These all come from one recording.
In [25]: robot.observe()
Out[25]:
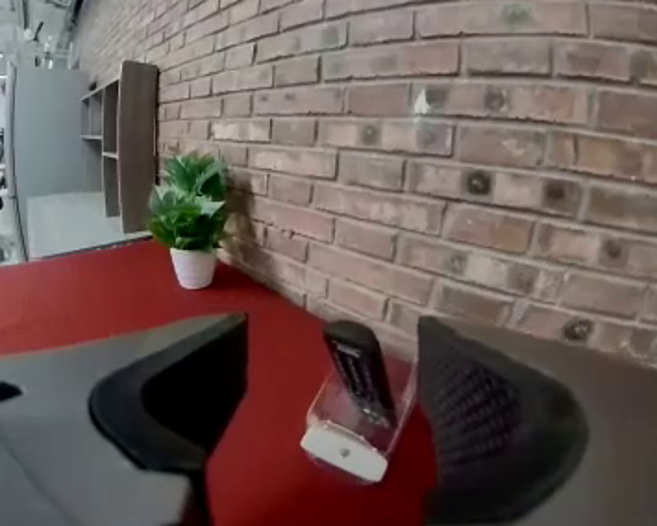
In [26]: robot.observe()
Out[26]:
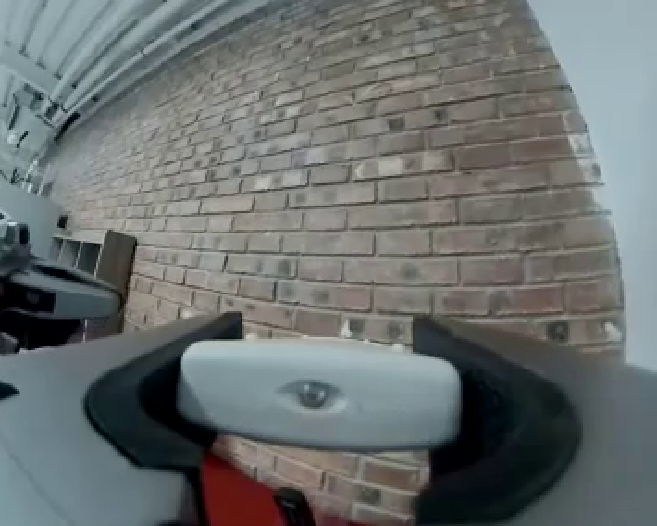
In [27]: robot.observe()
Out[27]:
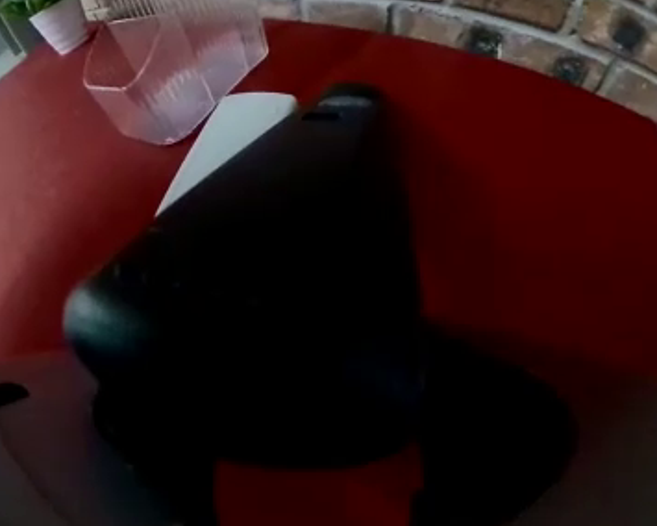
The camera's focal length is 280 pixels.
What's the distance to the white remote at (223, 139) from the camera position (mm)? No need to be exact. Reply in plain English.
About 154 mm from the camera.

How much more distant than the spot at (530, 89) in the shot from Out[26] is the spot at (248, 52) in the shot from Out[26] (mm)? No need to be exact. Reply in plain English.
487 mm.

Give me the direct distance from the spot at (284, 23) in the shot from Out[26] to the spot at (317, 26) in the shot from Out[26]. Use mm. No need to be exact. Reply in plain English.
I get 229 mm.

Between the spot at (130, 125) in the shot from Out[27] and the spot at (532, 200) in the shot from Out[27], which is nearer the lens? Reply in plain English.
The spot at (532, 200) in the shot from Out[27] is in front.

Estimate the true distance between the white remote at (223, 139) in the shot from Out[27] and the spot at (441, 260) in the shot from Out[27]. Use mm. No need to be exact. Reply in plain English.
About 144 mm, straight-line.

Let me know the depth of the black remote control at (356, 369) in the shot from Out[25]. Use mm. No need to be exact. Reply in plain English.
Roughly 250 mm from the viewpoint.

